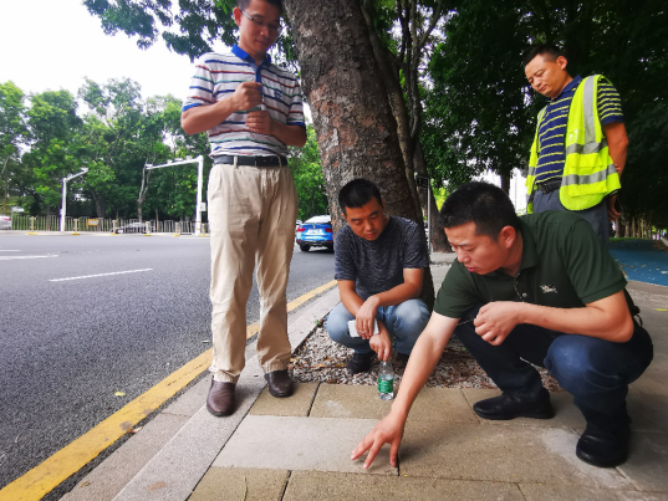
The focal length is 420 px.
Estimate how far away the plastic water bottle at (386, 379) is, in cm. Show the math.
Endpoints: (387, 359), (387, 400)
Physical size: about 21.1 cm
Size in the image = 400 - 359 = 41 px
Distance from the camera = focal length * physical size / size in the image = 420 * 21.1 / 41 = 216.1 cm
